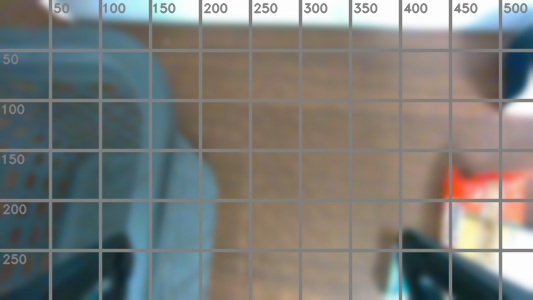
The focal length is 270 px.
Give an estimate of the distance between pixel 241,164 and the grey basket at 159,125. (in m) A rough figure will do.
0.28 metres

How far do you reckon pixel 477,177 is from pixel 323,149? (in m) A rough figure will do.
0.21 metres

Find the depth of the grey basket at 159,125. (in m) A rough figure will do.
0.15 metres

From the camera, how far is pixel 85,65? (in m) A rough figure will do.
0.19 metres

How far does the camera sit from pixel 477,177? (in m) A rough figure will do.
0.37 metres

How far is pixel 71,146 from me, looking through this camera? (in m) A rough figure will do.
0.39 metres

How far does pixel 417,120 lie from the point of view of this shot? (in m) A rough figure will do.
0.42 metres

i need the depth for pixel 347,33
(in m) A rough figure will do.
0.47 metres

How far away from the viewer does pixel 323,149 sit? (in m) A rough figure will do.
0.43 metres

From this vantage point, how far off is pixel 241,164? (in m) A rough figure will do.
0.43 metres

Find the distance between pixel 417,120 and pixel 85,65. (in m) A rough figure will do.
0.43 metres

